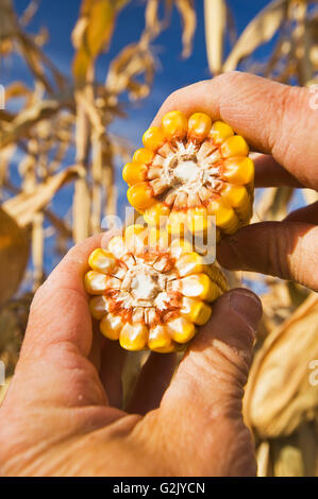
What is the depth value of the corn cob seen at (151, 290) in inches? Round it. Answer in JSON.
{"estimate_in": 8}
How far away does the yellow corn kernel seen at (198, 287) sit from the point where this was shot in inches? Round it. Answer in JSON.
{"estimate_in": 8}
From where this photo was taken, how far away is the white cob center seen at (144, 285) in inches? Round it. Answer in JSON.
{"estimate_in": 8}
